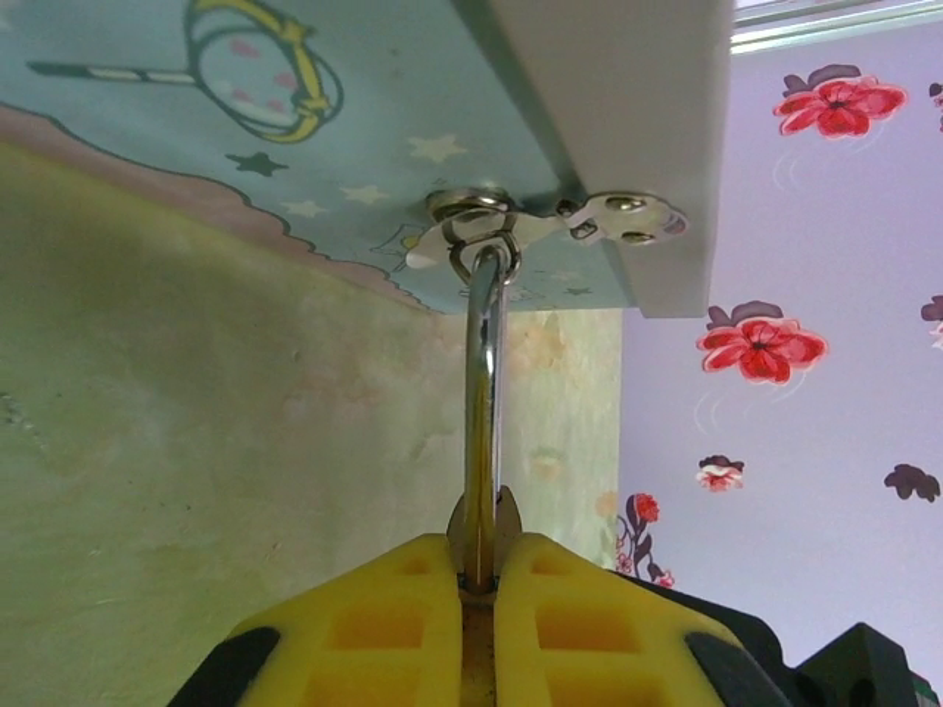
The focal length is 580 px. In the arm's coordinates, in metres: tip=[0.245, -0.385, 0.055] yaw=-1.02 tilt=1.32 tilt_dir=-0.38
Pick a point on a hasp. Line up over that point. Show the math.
Hasp: at (568, 221)
Spot straight below the gripper: (283, 517)
Error right in the picture ≈ -0.007 m (measured parallel to the ground, though from here the point appears right of the landing spot)
Error up in the picture ≈ 0.049 m
Picture right, in the arm's axes = (cos(yaw), sin(yaw)) = (cos(-1.02), sin(-1.02)) = (0.523, -0.852)
Picture up, in the arm's axes = (-sin(yaw), cos(yaw)) = (0.852, 0.523)
Move = error right × picture right + error up × picture up = -0.007 × (0.523, -0.852) + 0.049 × (0.852, 0.523) = (0.038, 0.032) m
New position = tip + move = (0.245, -0.385) + (0.038, 0.032) = (0.283, -0.353) m
Distance to move = √(0.038² + 0.032²) = 0.050 m
Lined up before the move (within 0.02 m)? 0.050 ≥ 0.02, so no
